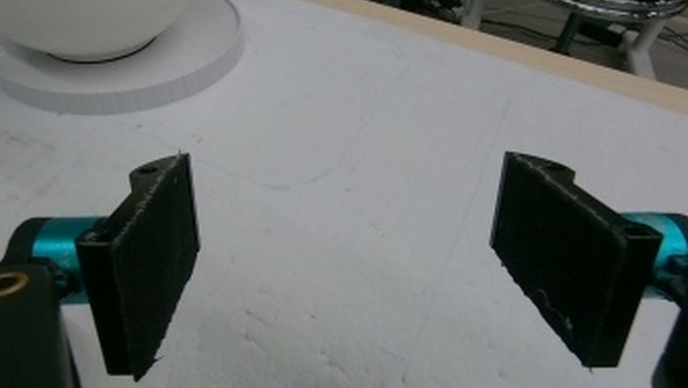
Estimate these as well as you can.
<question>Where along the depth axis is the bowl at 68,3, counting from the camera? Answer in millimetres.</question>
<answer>215 mm</answer>
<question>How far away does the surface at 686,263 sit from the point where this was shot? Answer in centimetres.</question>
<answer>7.9 cm</answer>
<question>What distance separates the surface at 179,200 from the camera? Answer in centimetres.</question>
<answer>9.7 cm</answer>
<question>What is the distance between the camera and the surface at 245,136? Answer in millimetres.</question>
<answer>252 mm</answer>
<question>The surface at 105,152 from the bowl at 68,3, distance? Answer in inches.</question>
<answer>3.0 in</answer>
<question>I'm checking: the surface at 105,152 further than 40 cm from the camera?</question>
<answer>no</answer>
